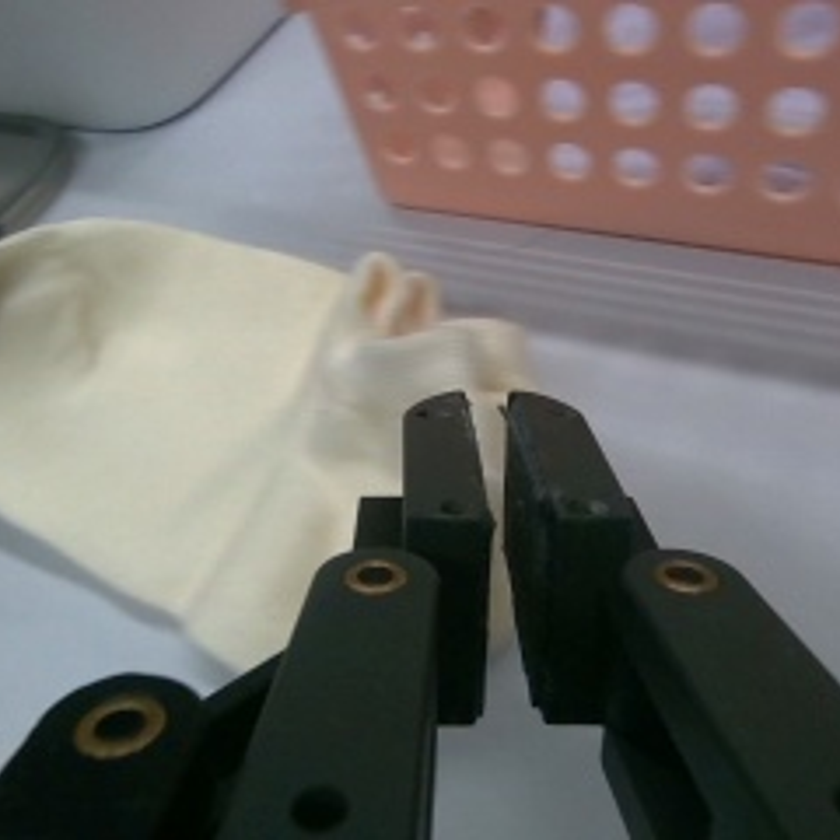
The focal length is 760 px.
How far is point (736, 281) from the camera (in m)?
0.166
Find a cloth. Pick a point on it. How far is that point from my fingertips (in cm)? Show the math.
Where the fingertips would meet: pixel (485, 464), depth ≈ 11.2 cm
Cloth: pixel (162, 414), depth ≈ 16.9 cm
Forward = object depth − fingertip depth = 16.9 − 11.2 = 5.7 cm
Right of the fingertips ≈ -6.7 cm
Down from the fingertips ≈ -0.8 cm
Straight-line distance = √(forward² + right² + down²) = √(5.7² + (-6.7)² + (-0.8)²) = 8.8 cm
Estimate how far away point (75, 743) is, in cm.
5.4
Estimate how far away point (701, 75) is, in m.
0.139
